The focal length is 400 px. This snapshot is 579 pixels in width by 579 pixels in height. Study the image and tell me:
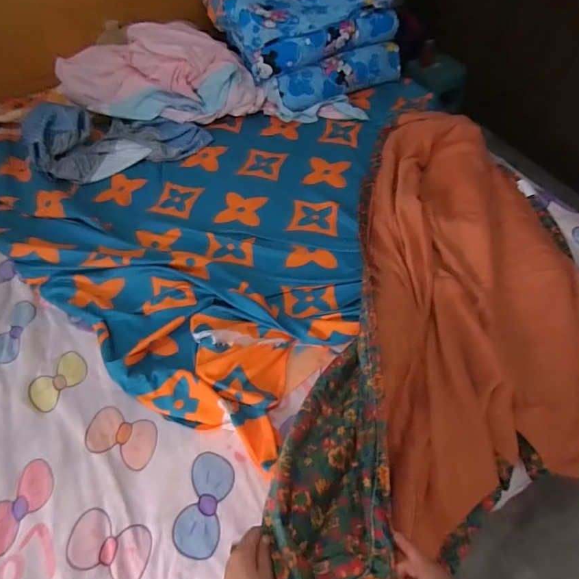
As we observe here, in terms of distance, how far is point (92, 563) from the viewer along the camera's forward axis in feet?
2.410

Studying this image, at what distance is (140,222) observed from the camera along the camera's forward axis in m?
1.242

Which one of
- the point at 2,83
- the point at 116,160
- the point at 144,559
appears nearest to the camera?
the point at 144,559

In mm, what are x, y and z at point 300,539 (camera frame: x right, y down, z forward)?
(14, 314, 502)

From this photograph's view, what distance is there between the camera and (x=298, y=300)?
41.18 inches

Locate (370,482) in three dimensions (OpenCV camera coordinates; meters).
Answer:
(0.112, 0.267, 0.553)

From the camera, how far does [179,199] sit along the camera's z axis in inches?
51.04

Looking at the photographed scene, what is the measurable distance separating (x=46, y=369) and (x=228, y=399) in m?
0.476

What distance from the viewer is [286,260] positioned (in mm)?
1132

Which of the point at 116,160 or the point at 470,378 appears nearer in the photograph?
the point at 470,378

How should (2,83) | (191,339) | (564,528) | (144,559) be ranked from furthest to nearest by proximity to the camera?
1. (2,83)
2. (564,528)
3. (191,339)
4. (144,559)

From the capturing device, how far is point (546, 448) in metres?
0.765

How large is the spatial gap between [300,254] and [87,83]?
43.41 inches

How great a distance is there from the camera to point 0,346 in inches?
40.12

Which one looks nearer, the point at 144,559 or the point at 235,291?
the point at 144,559

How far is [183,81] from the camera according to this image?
1.419m

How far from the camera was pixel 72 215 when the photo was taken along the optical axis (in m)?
1.252

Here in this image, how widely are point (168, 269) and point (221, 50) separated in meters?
0.870

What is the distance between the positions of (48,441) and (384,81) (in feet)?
5.313

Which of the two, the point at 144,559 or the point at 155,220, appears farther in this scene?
the point at 155,220

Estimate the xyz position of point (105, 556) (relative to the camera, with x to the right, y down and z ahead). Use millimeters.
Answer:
(-341, 494, 742)

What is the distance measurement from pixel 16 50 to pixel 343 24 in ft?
5.039

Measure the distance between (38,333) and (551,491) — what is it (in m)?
1.499
